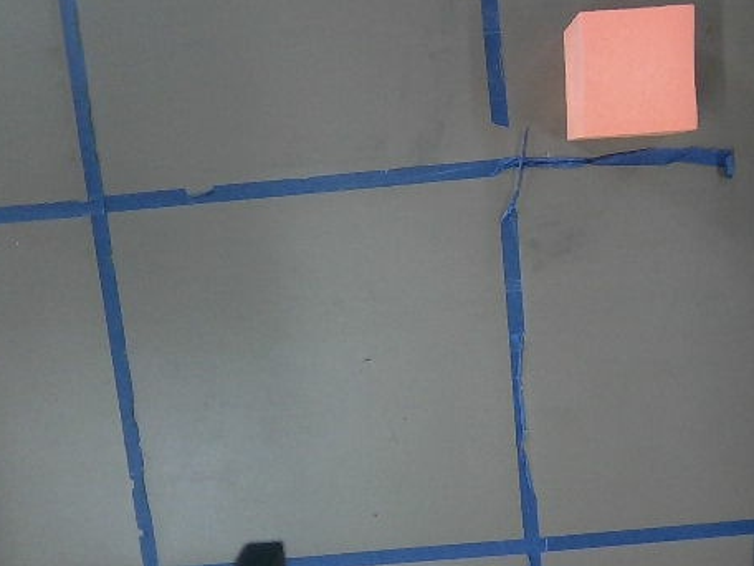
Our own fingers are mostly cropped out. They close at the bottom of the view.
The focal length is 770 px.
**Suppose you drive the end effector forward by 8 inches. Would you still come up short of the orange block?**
yes

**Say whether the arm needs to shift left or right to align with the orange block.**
right

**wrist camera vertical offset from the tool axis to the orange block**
5.7 inches up

